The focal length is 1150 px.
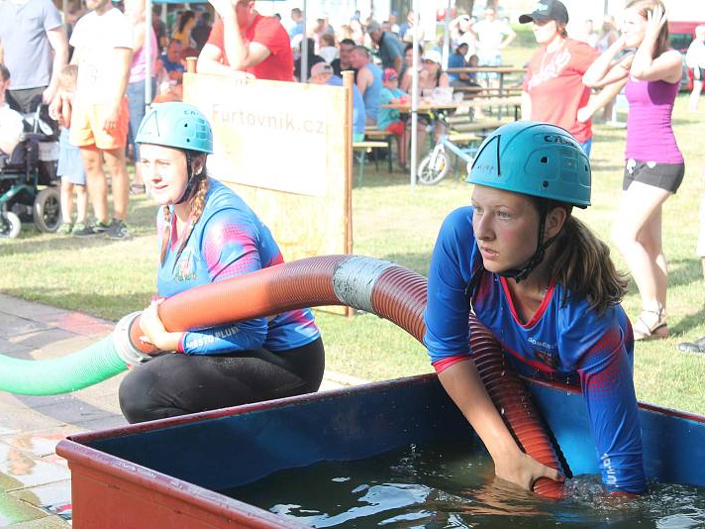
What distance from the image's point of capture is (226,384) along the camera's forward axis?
14.2 ft

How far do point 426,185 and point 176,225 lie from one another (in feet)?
36.4

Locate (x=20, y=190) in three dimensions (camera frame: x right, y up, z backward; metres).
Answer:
(-3.35, 0.74, -11.53)

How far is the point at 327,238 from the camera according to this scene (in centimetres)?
850

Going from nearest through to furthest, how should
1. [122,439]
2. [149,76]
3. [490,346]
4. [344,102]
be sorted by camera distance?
[122,439]
[490,346]
[344,102]
[149,76]

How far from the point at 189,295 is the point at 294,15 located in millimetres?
24943

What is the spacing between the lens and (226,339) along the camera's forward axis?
440 centimetres

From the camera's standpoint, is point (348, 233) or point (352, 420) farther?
point (348, 233)

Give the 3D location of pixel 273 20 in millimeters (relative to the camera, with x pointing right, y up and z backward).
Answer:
(-623, 1931, -9073)

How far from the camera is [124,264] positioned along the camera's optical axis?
33.5ft

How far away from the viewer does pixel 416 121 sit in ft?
49.5

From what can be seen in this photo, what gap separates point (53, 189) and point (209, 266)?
7.69m

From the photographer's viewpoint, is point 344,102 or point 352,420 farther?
point 344,102

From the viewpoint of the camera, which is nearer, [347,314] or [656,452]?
[656,452]

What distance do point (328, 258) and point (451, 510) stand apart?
1103 millimetres

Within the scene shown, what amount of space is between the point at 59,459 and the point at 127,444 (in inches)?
84.2

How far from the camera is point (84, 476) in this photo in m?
2.97

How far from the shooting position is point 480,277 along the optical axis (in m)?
3.53

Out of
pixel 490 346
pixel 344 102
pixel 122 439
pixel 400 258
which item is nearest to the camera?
pixel 122 439

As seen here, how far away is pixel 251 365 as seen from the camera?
14.5 feet

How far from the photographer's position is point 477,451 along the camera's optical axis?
13.6 feet

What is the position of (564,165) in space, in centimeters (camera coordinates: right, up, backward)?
(61, 28, -329)

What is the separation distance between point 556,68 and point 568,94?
0.77ft
